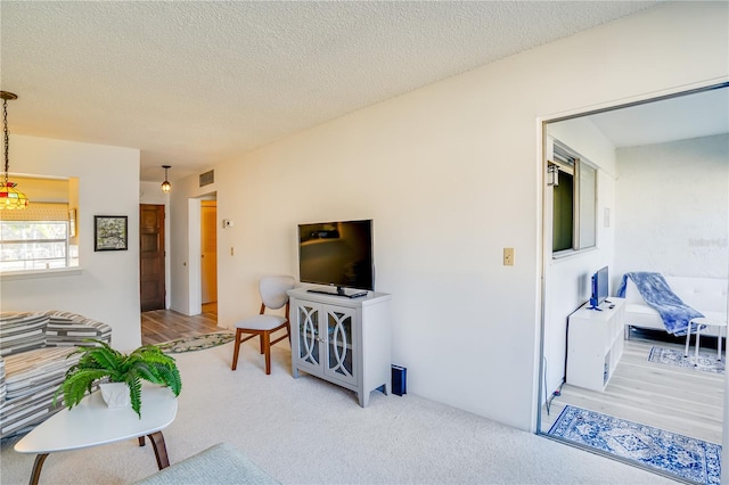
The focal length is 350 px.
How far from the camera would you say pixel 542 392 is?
8.37ft

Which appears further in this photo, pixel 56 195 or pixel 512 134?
pixel 56 195

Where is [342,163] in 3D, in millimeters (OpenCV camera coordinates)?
(-217, -774, 3426)

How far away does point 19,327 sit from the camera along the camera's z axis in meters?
2.93

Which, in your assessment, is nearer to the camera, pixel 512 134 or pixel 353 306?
pixel 512 134

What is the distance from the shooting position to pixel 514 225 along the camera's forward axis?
236 centimetres

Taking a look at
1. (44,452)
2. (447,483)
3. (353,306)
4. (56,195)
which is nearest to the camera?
(44,452)

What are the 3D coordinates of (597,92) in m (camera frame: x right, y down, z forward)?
(1.34, -0.86, 2.01)

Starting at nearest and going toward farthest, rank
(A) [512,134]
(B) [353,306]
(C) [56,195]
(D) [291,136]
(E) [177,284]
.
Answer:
(A) [512,134] → (B) [353,306] → (D) [291,136] → (C) [56,195] → (E) [177,284]

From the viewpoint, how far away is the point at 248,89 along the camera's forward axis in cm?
273

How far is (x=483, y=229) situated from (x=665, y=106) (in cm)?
227

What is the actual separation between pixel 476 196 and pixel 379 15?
51.7 inches

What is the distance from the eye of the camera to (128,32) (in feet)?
6.32

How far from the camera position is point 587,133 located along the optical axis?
11.7 ft

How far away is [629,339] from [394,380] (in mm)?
3172

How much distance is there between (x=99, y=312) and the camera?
164 inches

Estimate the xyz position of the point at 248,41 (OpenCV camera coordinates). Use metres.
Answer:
(-0.68, -1.18, 2.05)

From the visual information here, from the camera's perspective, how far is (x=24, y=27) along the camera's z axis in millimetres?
1863

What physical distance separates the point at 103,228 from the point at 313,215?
8.63 ft

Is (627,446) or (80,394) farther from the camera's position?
(627,446)

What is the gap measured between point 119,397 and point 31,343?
1.88 meters

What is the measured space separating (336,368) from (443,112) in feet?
7.33

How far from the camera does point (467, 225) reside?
2.56 meters
